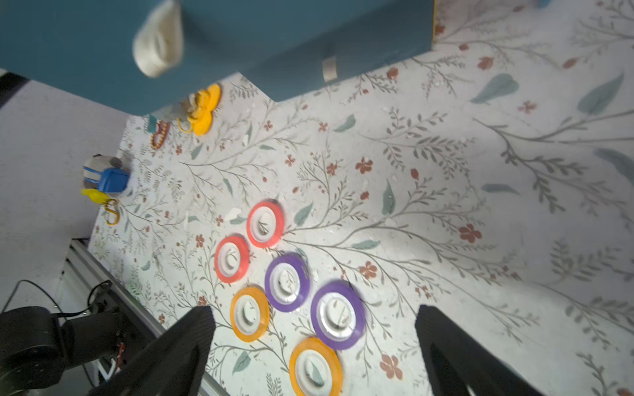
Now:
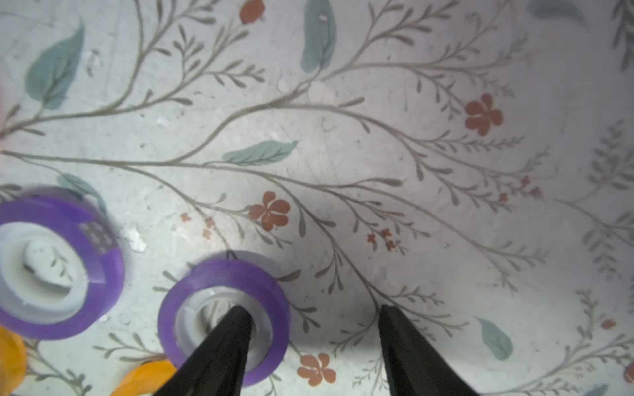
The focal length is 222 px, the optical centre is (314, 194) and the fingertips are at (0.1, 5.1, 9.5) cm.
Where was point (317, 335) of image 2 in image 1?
[391, 341]
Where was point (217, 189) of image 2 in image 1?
[348, 258]
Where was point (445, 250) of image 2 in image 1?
[461, 303]
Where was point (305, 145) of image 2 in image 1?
[383, 242]
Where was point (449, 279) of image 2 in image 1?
[468, 322]
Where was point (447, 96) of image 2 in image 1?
[448, 224]
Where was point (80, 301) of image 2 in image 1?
[294, 299]
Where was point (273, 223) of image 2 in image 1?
[369, 276]
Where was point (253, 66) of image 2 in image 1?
[364, 213]
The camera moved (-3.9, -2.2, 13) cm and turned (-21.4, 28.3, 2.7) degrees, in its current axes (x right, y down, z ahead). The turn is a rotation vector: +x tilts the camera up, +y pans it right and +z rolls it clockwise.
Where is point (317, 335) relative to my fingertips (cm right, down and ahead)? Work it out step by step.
In image 1: (391, 341)
Lens distortion: small
Without the rotation = (391, 341) rotated by (21.4, -28.3, -2.7) degrees = (278, 236)
Parallax in y = 236 - 335 = -99 px
Pixels from centre = 236 - 194 = 42 px
Depth = (focal length * move down - pixels from centre * move ahead) / parallax = (222 * (-2.2) - 42 * 13) / (-99) = (-488.4 - 546) / (-99) = -1034.4 / (-99) = 10.4 cm
Right of the camera ≈ 0.1 cm
Down from the camera ≈ 6.2 cm
From the fingertips = (right, down, depth) - fingertips = (0.1, 6.2, 10.4) - (0.1, 5.1, 9.5) = (0.0, 1.1, 0.9) cm
Between the fingers? maybe
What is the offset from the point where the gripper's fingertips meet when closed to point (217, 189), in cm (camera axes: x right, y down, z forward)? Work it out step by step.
In image 1: (348, 258)
Lens distortion: small, but non-square pixels can throw off triangulation
Depth ≈ 8.8 cm
Right of the camera = (x - centre x) * depth / focal length = (217 - 314) * 8.8 / 222 = -3.8 cm
Down from the camera = (y - centre y) * depth / focal length = (189 - 194) * 8.8 / 222 = -0.2 cm
From the fingertips = (right, down, depth) - fingertips = (-3.8, -0.2, 8.8) - (0.1, 5.1, 9.5) = (-3.9, -5.3, -0.7) cm
Between the fingers? no
